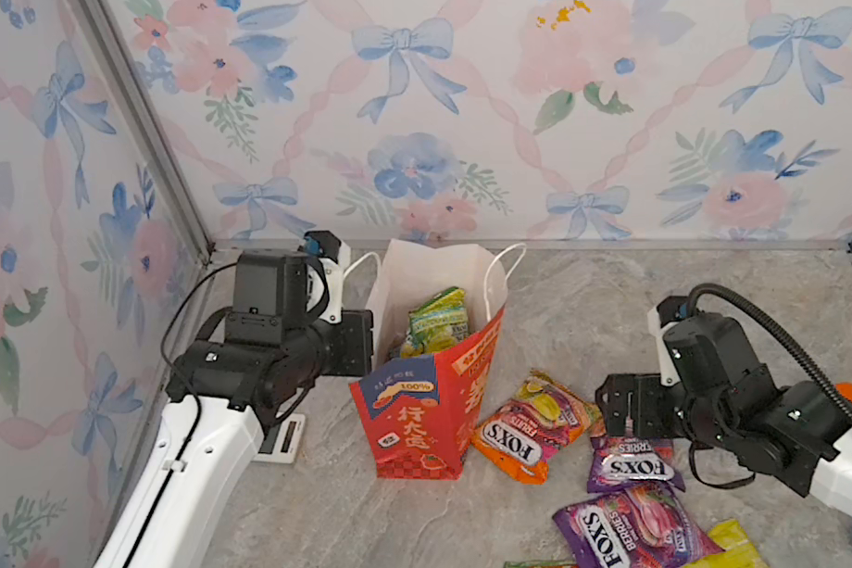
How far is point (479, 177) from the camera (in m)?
1.163
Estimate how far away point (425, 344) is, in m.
0.903
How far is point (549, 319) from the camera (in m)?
1.133
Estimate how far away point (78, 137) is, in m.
0.918
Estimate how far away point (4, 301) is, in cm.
76.0
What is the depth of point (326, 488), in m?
0.943
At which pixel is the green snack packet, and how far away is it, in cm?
(440, 322), 91.6 cm
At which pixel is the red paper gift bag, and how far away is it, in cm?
(438, 306), 90.9 cm
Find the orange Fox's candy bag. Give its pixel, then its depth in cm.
(520, 435), 94.9 cm
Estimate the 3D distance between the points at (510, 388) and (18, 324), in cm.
62.9
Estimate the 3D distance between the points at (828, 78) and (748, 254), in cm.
31.9
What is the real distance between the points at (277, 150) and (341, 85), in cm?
16.6
